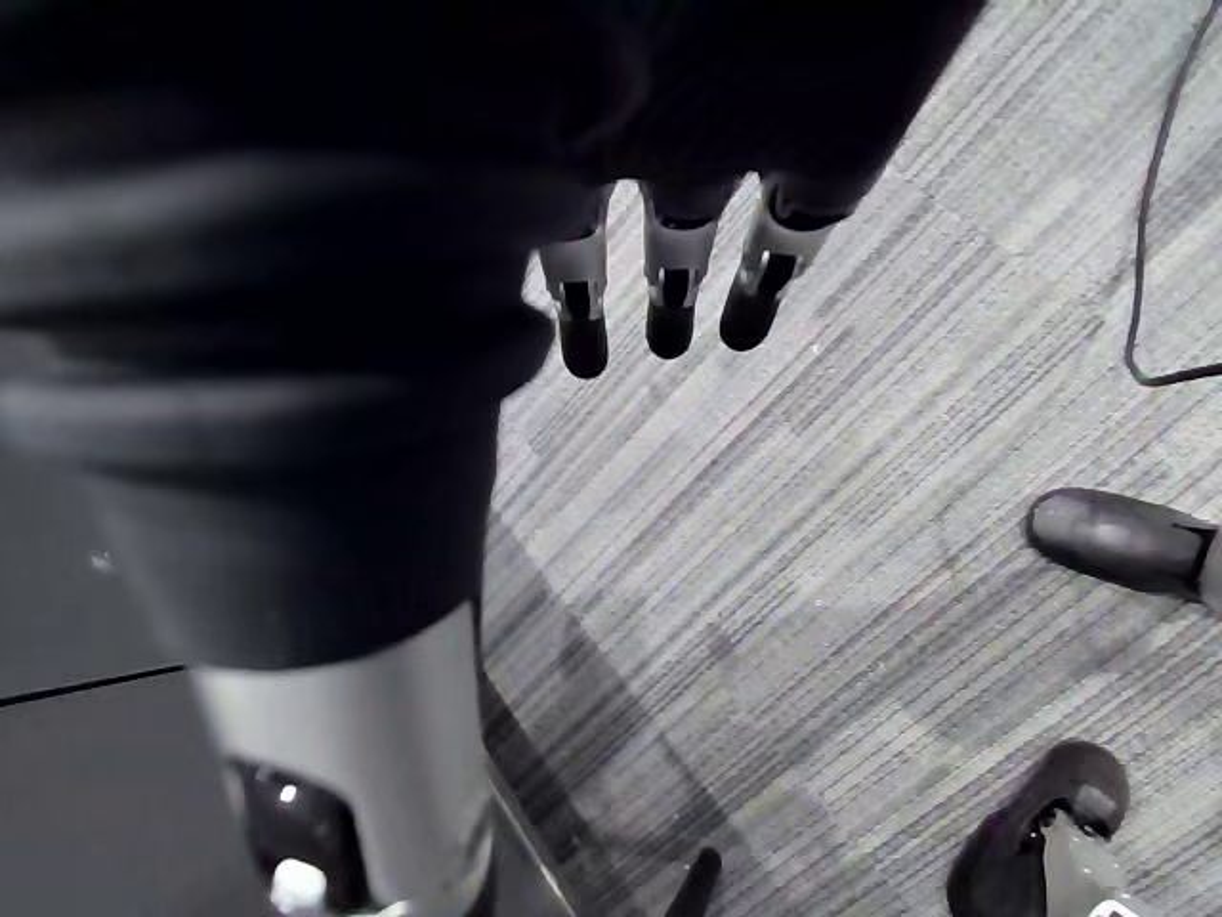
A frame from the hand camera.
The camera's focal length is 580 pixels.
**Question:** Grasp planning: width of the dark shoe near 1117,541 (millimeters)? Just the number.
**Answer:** 74

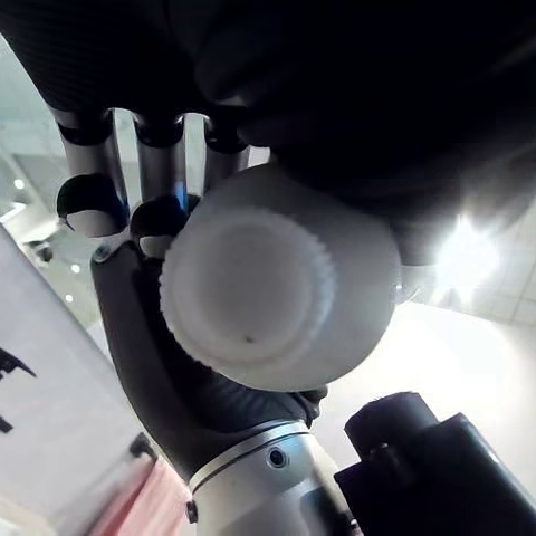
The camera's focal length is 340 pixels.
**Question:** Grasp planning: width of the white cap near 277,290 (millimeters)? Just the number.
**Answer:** 40

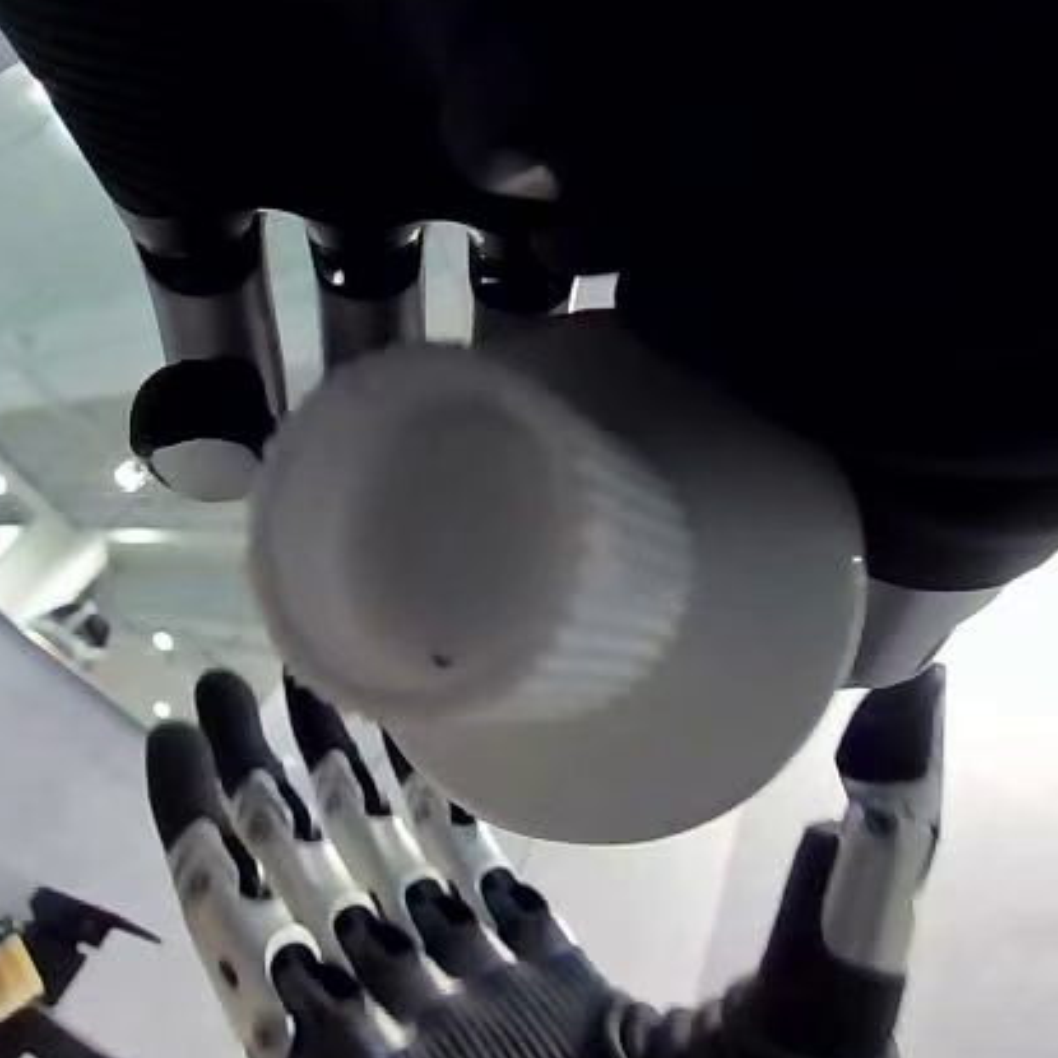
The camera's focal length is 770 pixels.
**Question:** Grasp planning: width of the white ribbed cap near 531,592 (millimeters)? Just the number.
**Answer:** 39

